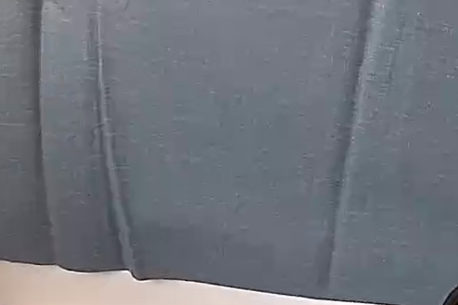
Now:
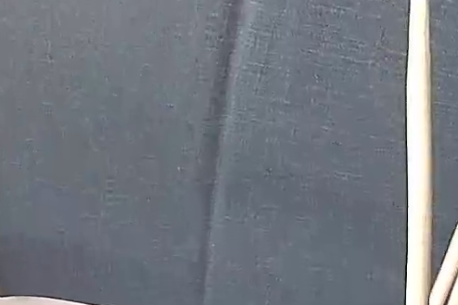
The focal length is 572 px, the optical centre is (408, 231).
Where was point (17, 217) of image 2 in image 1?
[161, 208]
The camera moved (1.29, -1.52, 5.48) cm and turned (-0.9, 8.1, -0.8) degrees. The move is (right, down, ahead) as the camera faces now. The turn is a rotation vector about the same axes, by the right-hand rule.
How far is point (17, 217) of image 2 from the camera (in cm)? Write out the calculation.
Match in image 1: (161, 208)
Lens distortion: too large to triangulate
Depth ≈ 27.5 cm
